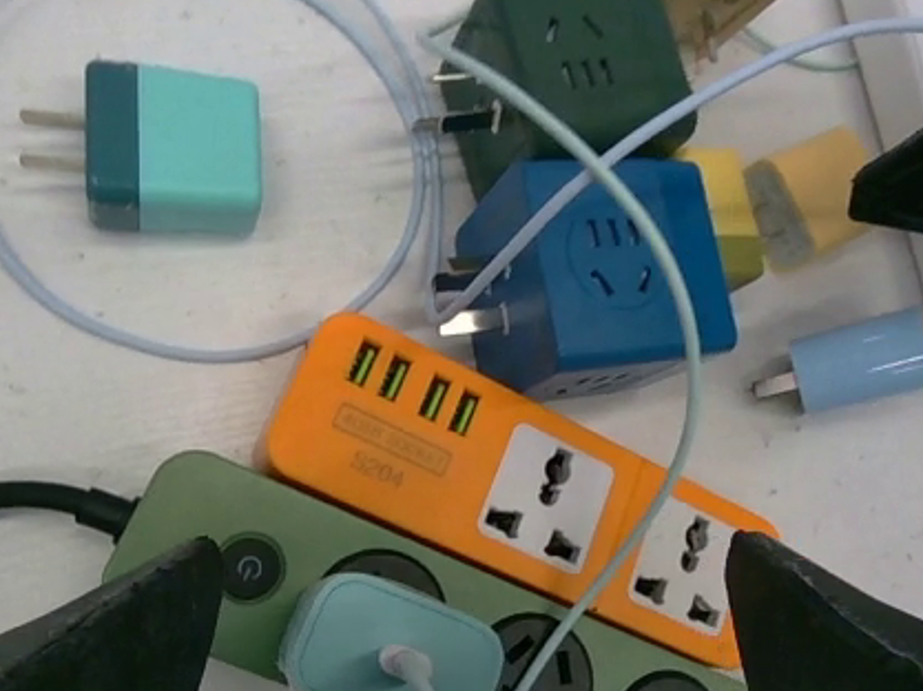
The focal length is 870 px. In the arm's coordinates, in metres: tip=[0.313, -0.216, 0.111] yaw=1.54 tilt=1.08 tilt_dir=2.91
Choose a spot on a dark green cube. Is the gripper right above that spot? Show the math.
Dark green cube: pixel (585, 40)
Going straight down, the gripper lands at: (378, 556)
Gap right in the picture ≈ 0.050 m
Gap up in the picture ≈ 0.147 m
Picture right, in the arm's axes = (cos(yaw), sin(yaw)) = (cos(1.54), sin(1.54)) = (0.031, 1.000)
Picture up, in the arm's axes = (-sin(yaw), cos(yaw)) = (-1.000, 0.031)
Move = gap right * picture right + gap up * picture up = 0.050 * (0.031, 1.000) + 0.147 * (-1.000, 0.031) = (-0.145, 0.055) m
Target = tip + move = (0.313, -0.216) + (-0.145, 0.055) = (0.168, -0.161) m
Distance to move = sqrt((-0.145)^2 + 0.055^2) = 0.155 m
Lined up (within 0.02 m)? 0.155 >= 0.02, so no
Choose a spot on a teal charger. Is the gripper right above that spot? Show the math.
Teal charger: pixel (355, 616)
Going straight down, the gripper lands at: (378, 556)
Gap right in the picture ≈ -0.014 m
Gap up in the picture ≈ -0.012 m
Picture right, in the arm's axes = (cos(yaw), sin(yaw)) = (cos(1.54), sin(1.54)) = (0.031, 1.000)
Picture up, in the arm's axes = (-sin(yaw), cos(yaw)) = (-1.000, 0.031)
Move = gap right * picture right + gap up * picture up = -0.014 * (0.031, 1.000) + (-0.012) * (-1.000, 0.031) = (0.012, -0.014) m
Target = tip + move = (0.313, -0.216) + (0.012, -0.014) = (0.325, -0.230) m
Distance to move = sqrt(0.012^2 + (-0.014)^2) = 0.018 m
Lined up (within 0.02 m)? 0.018 < 0.02, so yes
